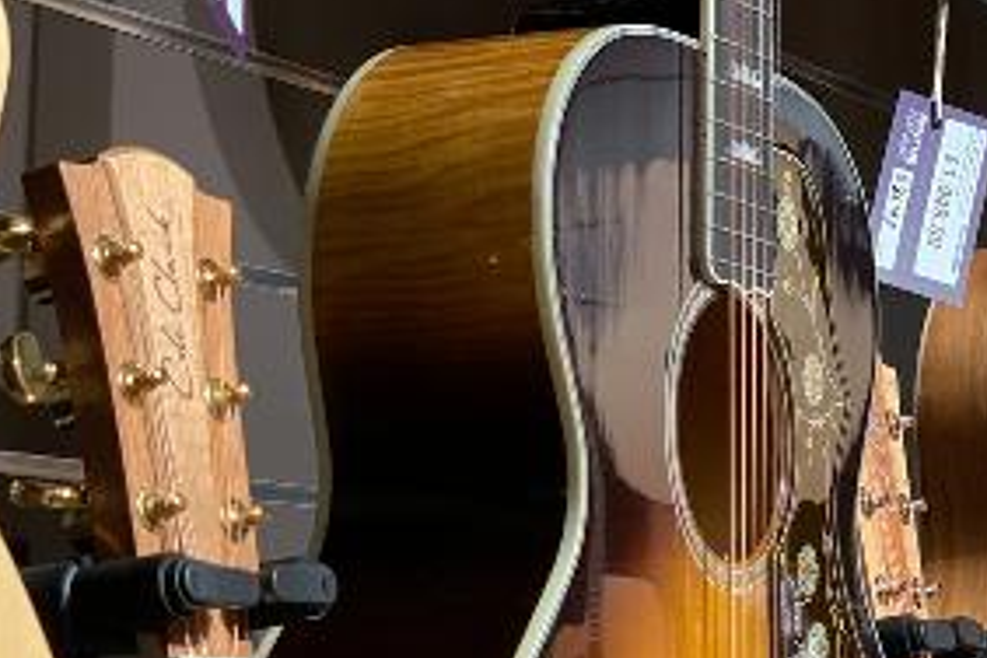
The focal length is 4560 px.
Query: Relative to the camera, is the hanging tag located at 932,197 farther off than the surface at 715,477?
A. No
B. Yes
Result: B
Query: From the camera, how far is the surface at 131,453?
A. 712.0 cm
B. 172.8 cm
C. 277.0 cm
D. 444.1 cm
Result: B
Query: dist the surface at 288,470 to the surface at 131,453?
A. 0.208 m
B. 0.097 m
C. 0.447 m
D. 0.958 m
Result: C
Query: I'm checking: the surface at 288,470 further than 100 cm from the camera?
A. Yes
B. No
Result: A
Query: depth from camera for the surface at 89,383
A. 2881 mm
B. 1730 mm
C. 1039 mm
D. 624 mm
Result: B
